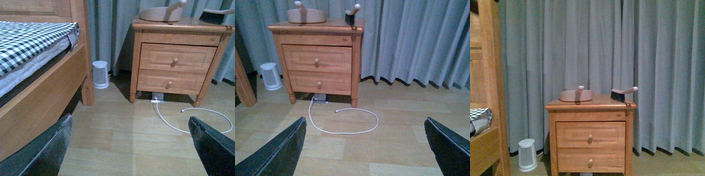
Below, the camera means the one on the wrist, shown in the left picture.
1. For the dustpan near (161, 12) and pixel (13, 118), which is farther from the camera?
The dustpan near (161, 12)
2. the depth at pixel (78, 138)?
71.2 cm
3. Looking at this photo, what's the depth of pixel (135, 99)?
98.7 cm
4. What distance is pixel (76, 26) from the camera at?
62.4 cm
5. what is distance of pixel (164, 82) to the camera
86.2 cm
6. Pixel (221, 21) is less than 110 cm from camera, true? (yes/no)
Yes
